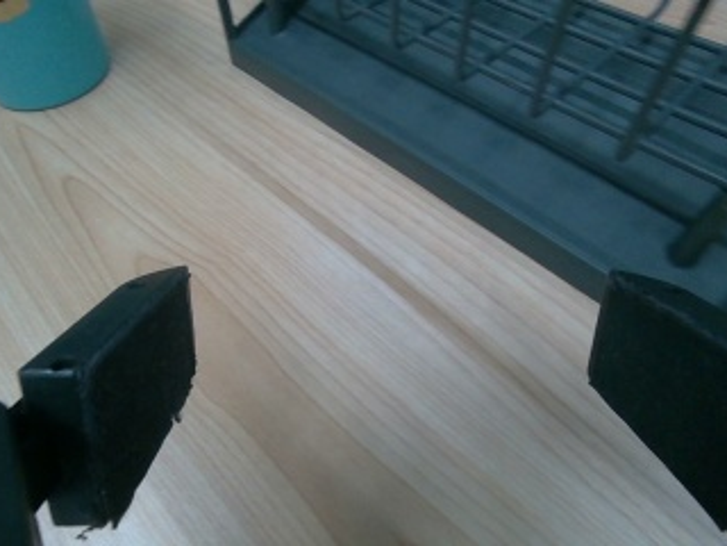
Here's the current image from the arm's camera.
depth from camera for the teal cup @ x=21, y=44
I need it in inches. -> 7.8 inches
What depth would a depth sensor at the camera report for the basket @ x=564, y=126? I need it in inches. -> 6.9 inches
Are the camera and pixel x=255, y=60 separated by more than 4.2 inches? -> Yes
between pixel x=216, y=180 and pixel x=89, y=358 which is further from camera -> Pixel x=216, y=180
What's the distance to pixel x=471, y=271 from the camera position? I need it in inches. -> 6.7 inches
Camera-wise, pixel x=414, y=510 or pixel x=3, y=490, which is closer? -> Pixel x=3, y=490
